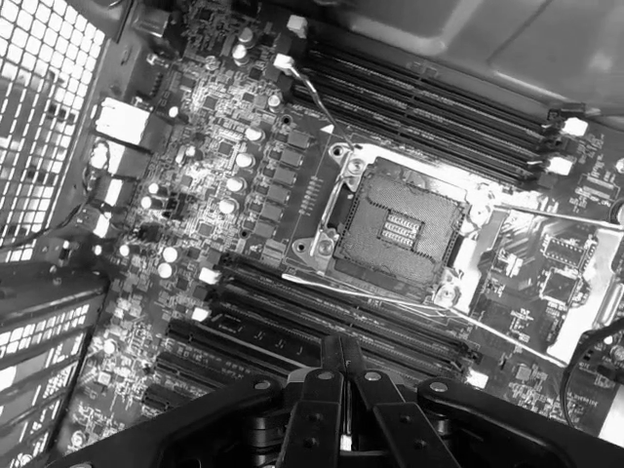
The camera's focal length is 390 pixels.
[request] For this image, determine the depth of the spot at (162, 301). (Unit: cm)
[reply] 21.9 cm
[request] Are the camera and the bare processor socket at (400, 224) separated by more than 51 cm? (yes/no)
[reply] No
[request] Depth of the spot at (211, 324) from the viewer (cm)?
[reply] 21.1 cm
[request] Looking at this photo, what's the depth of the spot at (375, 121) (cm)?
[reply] 20.3 cm
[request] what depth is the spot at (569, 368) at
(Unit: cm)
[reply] 19.3 cm
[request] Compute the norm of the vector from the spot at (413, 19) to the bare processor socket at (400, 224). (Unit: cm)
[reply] 10.2 cm
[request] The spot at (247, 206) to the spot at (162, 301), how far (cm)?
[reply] 7.4 cm
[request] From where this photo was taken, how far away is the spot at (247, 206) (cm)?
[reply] 21.3 cm
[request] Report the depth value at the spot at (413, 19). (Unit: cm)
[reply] 18.4 cm
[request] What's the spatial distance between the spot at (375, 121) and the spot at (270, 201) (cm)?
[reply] 7.1 cm
